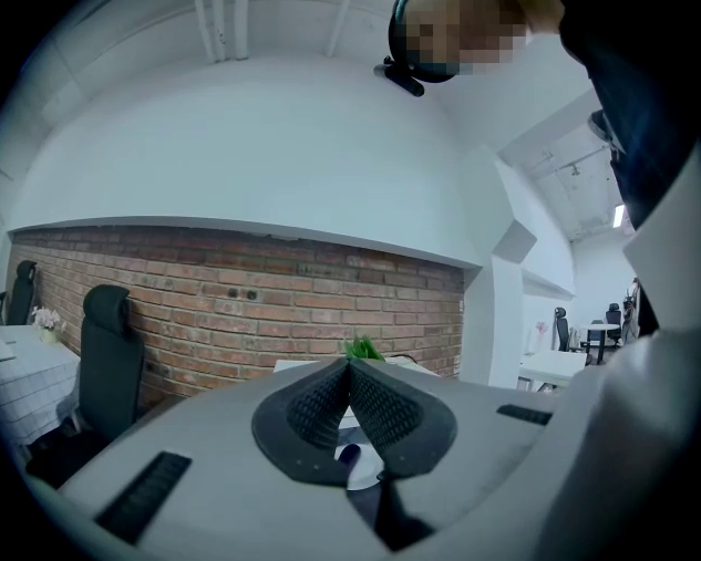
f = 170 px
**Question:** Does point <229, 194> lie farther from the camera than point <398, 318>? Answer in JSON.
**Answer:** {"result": false}

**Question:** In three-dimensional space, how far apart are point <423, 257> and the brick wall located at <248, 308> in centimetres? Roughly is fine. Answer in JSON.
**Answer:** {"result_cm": 74}

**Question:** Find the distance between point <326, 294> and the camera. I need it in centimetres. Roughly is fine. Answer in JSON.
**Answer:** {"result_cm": 64}

